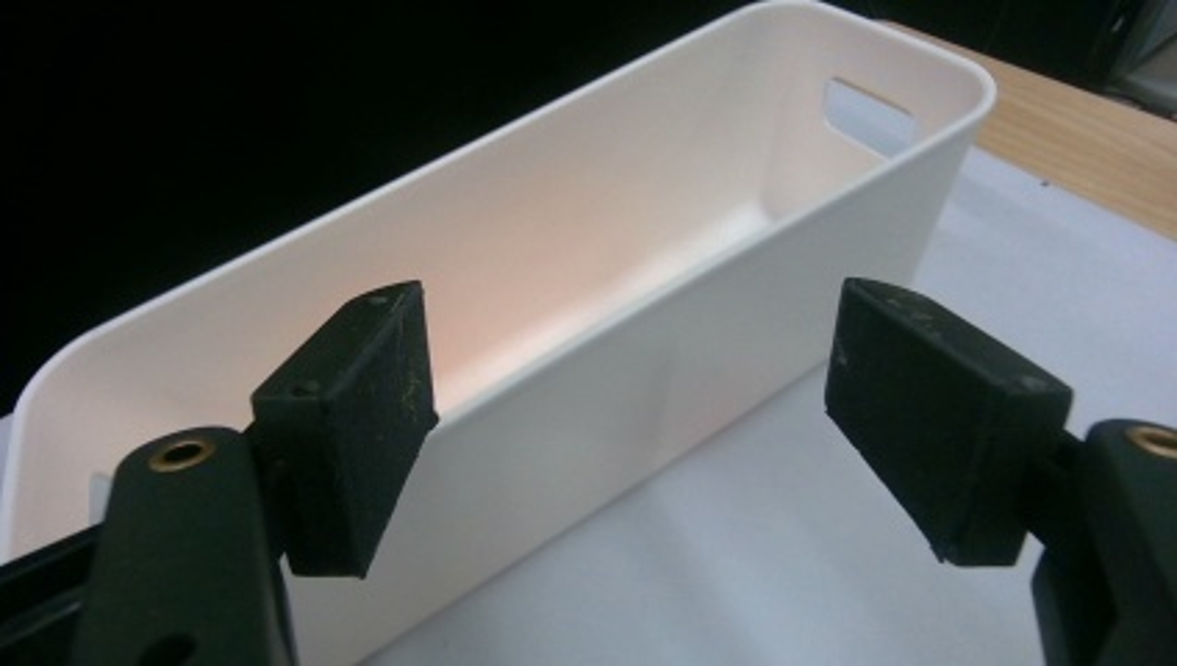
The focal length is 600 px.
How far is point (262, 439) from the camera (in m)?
0.072
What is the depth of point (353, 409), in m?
0.076
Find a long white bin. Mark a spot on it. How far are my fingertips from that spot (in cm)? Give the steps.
Where the fingertips would meet: pixel (634, 379), depth ≈ 11.2 cm
Long white bin: pixel (631, 242), depth ≈ 26.1 cm
Ahead = object depth - fingertip depth = 26.1 - 11.2 = 14.9 cm
Right of the fingertips ≈ 1.1 cm
Down from the fingertips ≈ -4.8 cm
Distance = √(ahead² + right² + down²) = √(14.9² + 1.1² + (-4.8)²) = 15.7 cm
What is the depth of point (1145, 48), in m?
1.266
